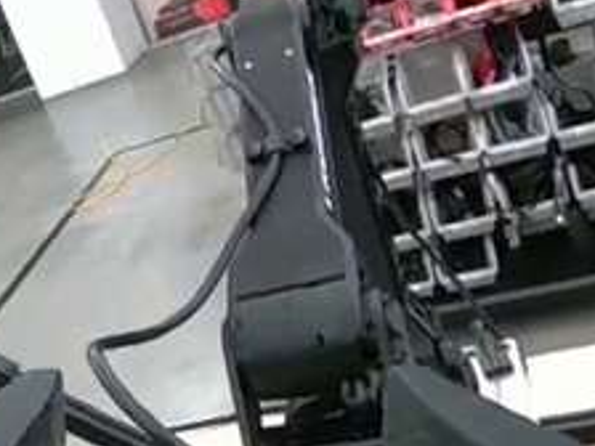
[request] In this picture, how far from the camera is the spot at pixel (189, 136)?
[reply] Around 501.9 centimetres.
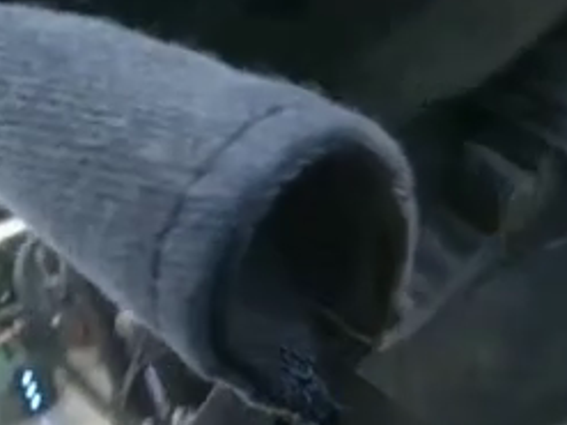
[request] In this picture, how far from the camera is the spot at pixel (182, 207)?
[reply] Around 8.0 centimetres.
